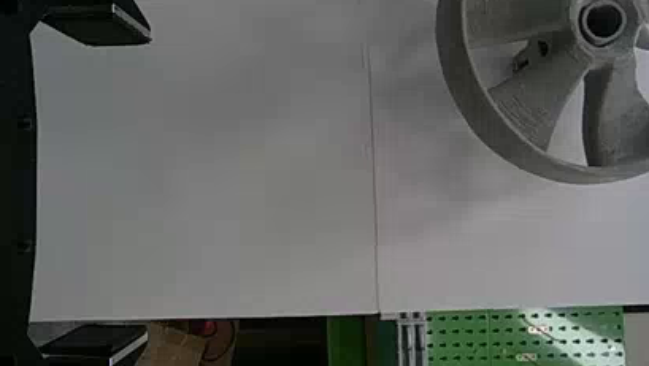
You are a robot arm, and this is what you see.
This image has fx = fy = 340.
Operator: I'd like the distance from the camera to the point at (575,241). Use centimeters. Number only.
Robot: 41
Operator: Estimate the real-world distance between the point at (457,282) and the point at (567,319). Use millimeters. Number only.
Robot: 1183
